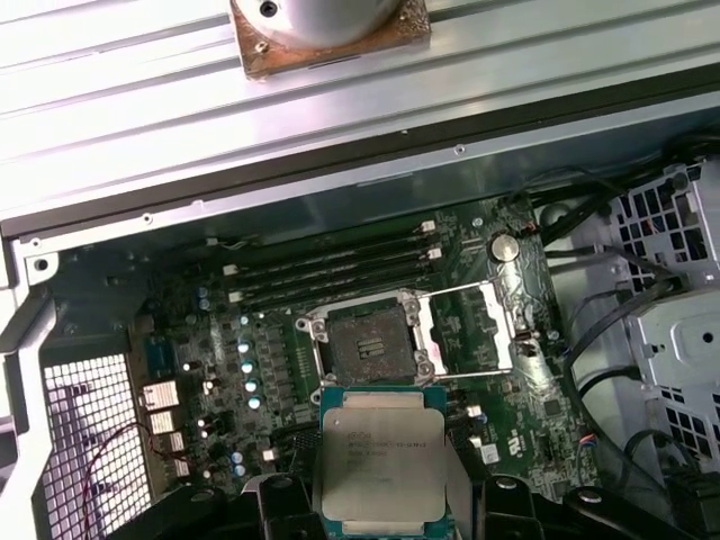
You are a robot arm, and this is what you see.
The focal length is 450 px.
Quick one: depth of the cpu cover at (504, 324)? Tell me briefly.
28.7 cm or so.
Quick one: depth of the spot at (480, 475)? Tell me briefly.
11.9 cm or so.
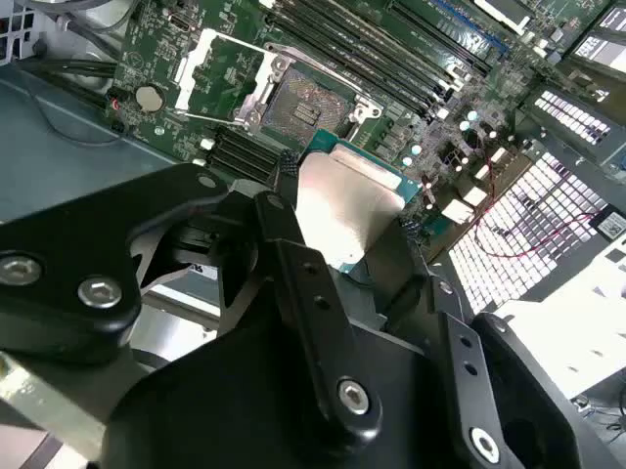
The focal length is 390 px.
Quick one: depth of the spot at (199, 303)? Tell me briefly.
22.6 cm or so.
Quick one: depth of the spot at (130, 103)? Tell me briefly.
30.9 cm or so.
